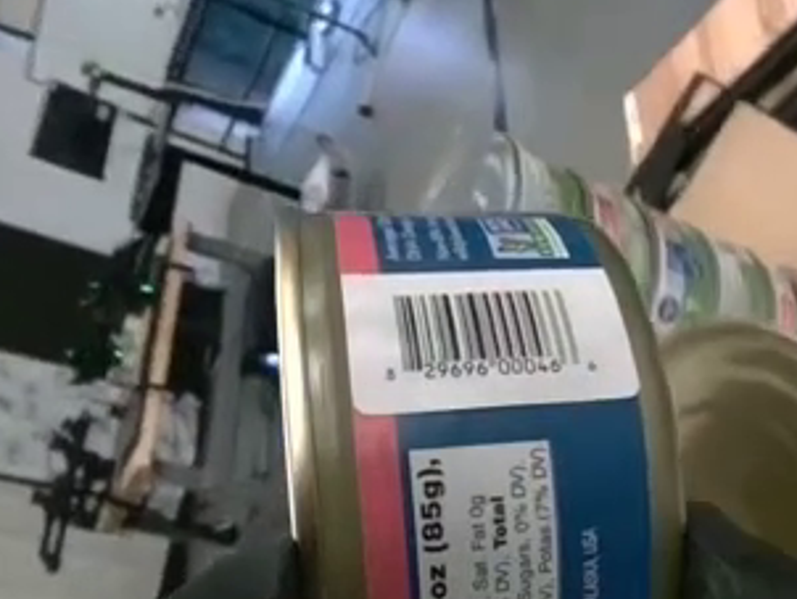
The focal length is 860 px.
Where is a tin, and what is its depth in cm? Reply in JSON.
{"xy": [484, 465], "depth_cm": 8.8}
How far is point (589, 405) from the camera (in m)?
0.092
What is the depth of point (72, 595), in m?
3.488
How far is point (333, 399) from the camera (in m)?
0.088
